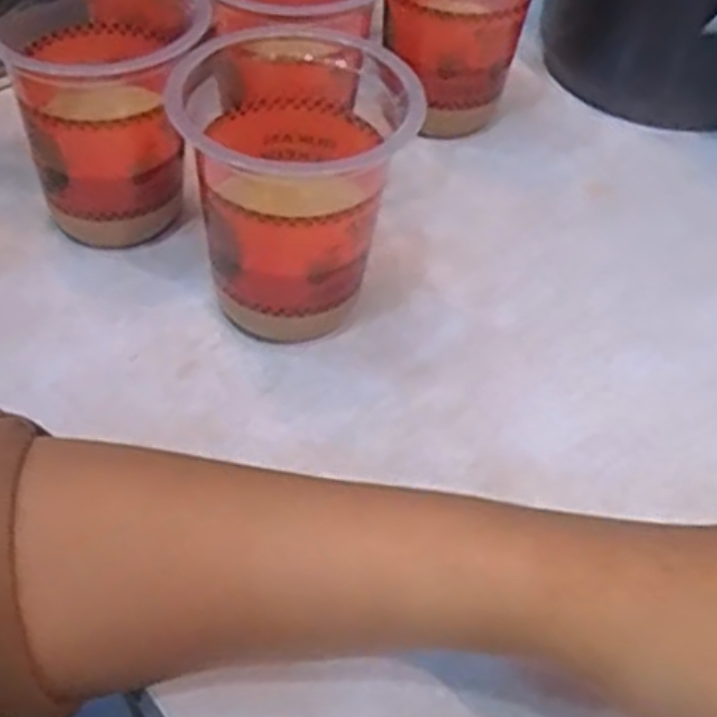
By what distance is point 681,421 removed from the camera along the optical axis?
39.6 centimetres

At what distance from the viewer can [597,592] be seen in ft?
0.779

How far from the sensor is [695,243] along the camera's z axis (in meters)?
0.457

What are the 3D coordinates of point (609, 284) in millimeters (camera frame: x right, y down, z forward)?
(109, -33, 435)

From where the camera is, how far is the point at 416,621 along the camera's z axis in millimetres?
253

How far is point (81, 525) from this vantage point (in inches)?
10.63

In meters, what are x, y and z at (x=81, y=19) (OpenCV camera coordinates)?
(-0.123, -0.150, 0.416)

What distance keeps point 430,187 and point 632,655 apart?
0.287 meters

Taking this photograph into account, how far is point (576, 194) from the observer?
47.7 cm

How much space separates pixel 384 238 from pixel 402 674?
202 millimetres

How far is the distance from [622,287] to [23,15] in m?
0.284

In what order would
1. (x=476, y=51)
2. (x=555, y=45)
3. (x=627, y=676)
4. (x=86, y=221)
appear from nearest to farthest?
(x=627, y=676) → (x=86, y=221) → (x=476, y=51) → (x=555, y=45)

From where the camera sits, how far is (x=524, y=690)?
321mm

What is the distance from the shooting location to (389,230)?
45.3cm

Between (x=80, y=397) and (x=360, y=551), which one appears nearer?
(x=360, y=551)

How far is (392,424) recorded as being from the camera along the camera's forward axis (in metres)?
0.380

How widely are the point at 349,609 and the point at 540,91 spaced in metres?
0.361

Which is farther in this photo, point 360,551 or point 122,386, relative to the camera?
point 122,386

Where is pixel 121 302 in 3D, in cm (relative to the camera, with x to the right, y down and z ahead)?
(-10.2, -2.4, 41.2)

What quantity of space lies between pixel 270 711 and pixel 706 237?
29.2 centimetres

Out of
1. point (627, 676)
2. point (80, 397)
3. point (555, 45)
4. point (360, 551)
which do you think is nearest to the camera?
point (627, 676)

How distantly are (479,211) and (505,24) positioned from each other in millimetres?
89
